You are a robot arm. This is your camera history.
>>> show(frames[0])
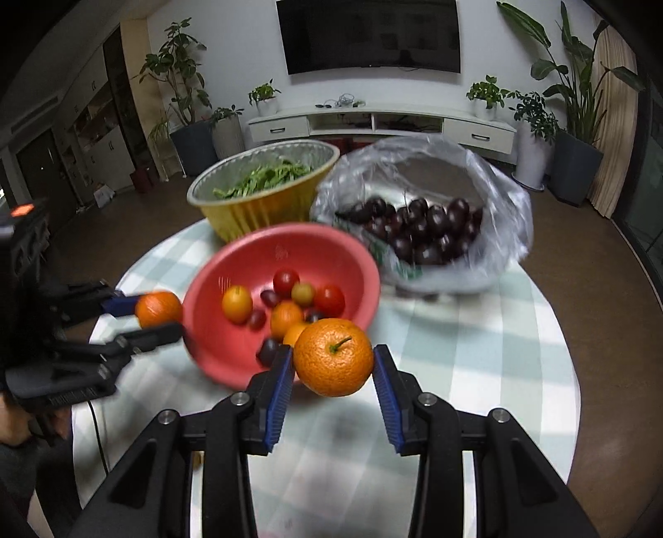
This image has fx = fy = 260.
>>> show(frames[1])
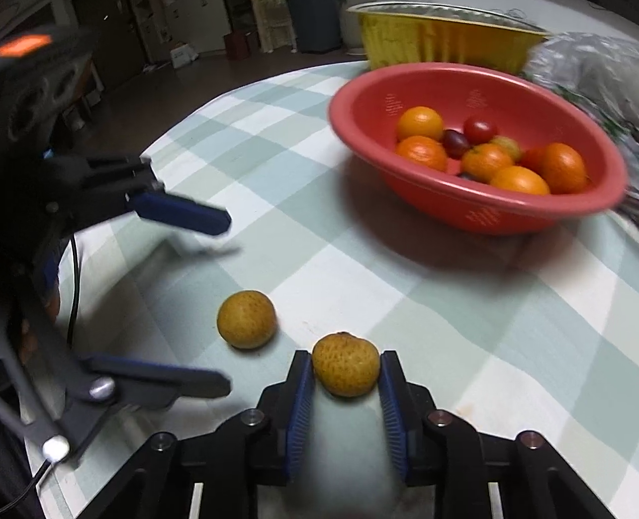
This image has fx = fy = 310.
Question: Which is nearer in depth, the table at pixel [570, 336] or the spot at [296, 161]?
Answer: table at pixel [570, 336]

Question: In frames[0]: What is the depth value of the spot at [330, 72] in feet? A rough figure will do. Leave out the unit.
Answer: 5

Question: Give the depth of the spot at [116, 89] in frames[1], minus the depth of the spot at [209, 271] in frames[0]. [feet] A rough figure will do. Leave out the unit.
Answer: 11

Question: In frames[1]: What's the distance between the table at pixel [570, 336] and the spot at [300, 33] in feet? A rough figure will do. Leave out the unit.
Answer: 9

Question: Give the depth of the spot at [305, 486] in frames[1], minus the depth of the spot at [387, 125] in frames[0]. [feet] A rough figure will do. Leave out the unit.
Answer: -5

